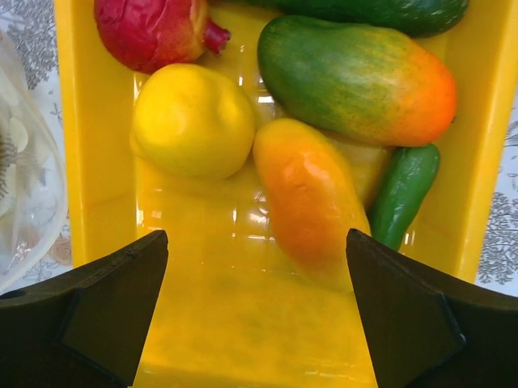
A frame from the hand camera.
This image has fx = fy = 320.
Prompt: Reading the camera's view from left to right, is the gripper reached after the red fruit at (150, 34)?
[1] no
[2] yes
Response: [2] yes

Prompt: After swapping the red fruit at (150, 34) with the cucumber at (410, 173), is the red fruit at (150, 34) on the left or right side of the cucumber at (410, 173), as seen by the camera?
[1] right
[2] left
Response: [1] right

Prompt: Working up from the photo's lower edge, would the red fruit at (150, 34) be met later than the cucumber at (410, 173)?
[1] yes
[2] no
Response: [1] yes

